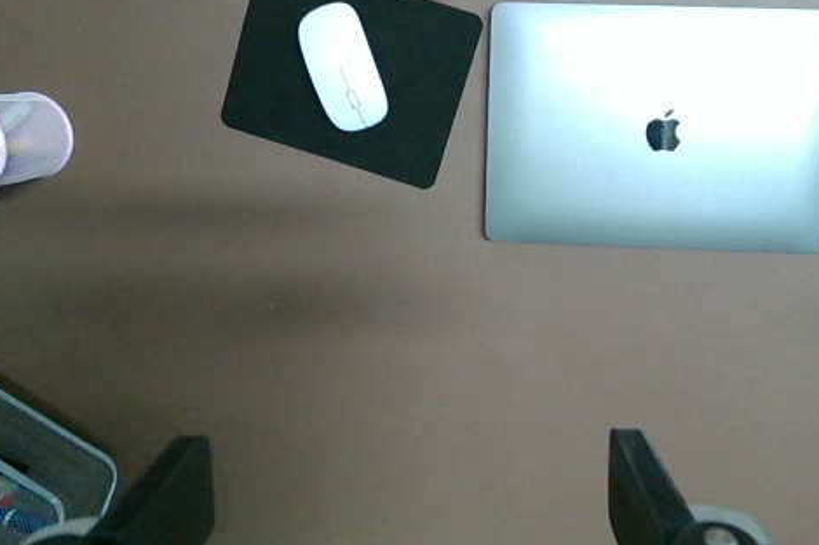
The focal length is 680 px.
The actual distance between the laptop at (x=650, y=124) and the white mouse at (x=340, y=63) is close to 27.3cm.
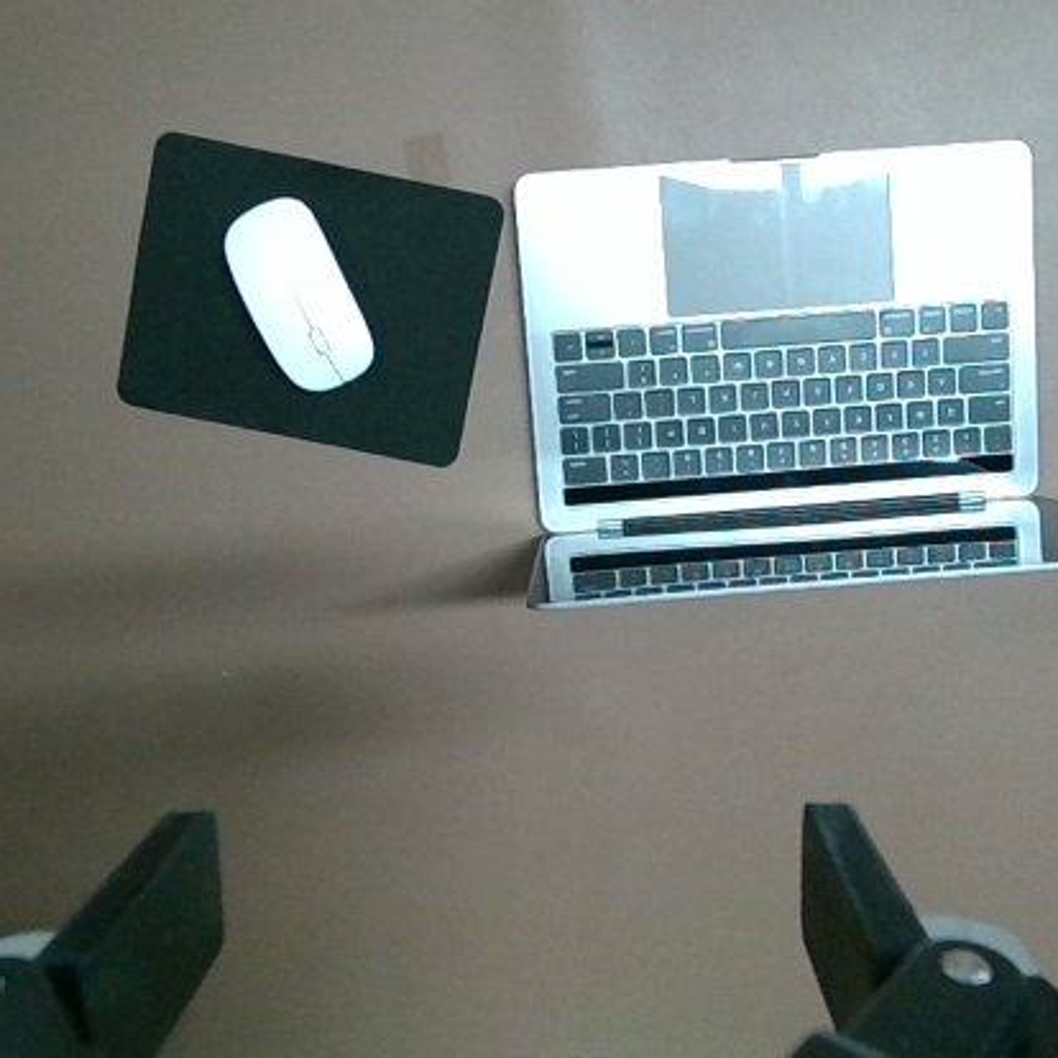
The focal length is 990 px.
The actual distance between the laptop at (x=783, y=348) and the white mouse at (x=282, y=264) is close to 29.2cm.
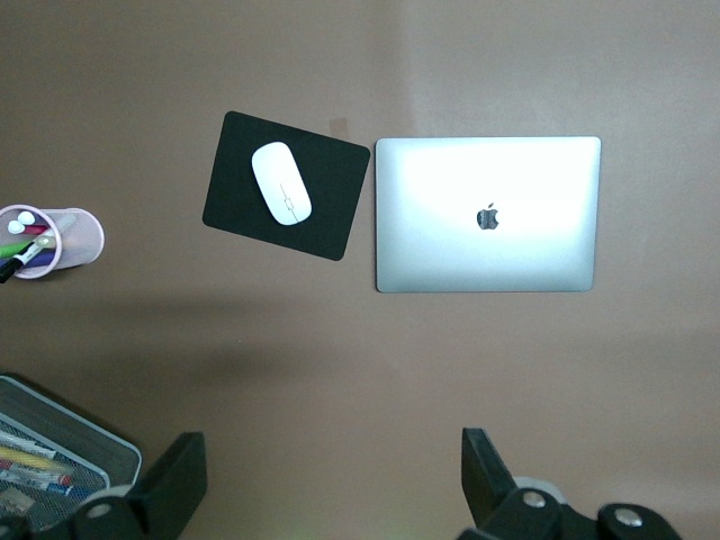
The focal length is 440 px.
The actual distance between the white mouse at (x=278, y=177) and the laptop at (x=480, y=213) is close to 27.8cm.
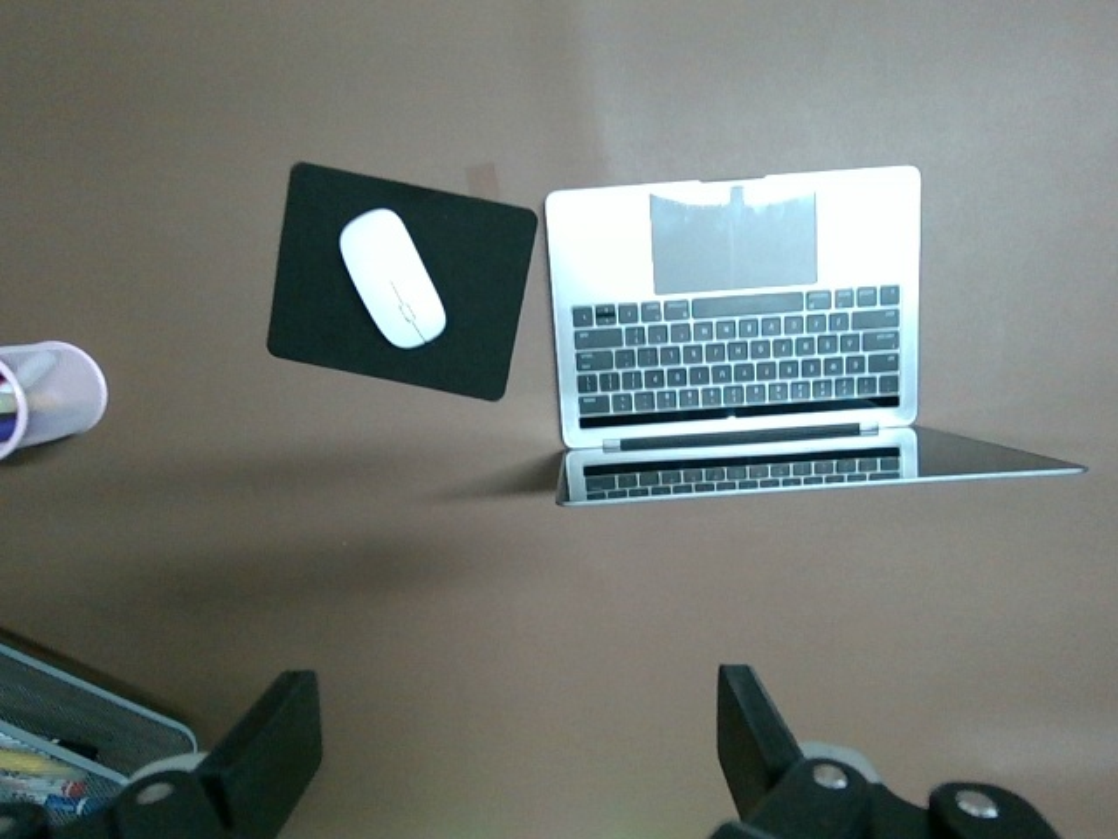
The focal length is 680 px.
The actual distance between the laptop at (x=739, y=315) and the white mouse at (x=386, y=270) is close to 28.9cm.
